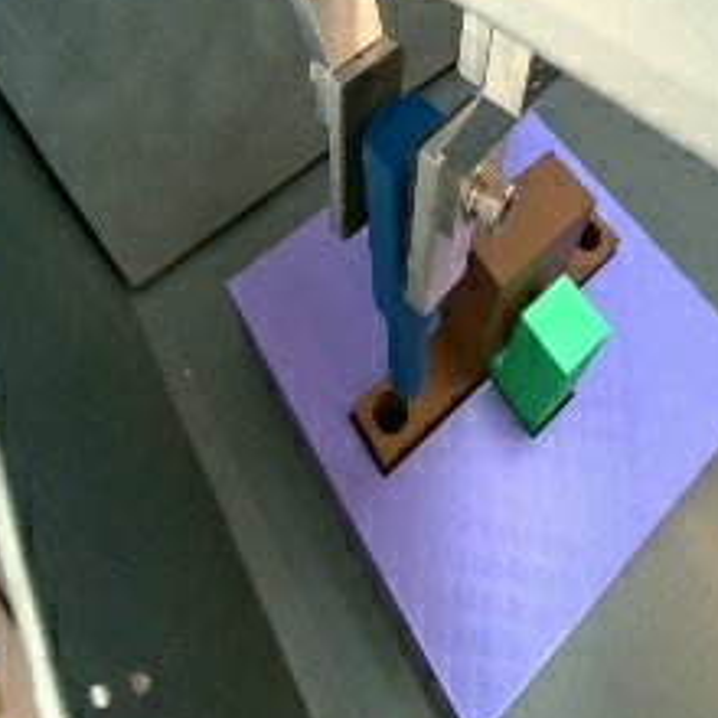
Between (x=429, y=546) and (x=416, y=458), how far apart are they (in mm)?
35

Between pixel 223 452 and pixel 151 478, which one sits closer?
pixel 151 478

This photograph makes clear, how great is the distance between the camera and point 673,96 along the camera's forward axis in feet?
0.20

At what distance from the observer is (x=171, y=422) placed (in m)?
0.33

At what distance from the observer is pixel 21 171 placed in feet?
1.03

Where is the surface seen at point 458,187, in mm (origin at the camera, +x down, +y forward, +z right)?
(-27, 106, 21)

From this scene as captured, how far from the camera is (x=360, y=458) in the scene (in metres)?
0.28

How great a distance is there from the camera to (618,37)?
0.203 feet

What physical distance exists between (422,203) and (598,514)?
20.1 cm

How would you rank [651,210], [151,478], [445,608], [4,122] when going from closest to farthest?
[445,608], [151,478], [4,122], [651,210]

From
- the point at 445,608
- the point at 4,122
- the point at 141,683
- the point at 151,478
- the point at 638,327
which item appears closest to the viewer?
the point at 141,683

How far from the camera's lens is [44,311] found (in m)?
0.26

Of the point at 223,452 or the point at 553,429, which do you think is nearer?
the point at 553,429

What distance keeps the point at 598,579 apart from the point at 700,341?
12.7cm

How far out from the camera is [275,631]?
298 mm

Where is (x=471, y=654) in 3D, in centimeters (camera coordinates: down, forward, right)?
(10.4, 24.1, 5.3)

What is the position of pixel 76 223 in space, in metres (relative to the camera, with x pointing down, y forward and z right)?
(-0.071, 0.355, -0.198)

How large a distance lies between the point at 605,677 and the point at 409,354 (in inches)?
8.24

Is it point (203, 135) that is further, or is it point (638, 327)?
point (203, 135)

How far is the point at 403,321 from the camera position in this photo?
0.531 ft

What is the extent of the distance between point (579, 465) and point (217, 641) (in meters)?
0.20

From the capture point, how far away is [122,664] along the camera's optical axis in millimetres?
185

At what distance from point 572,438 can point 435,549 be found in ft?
0.29
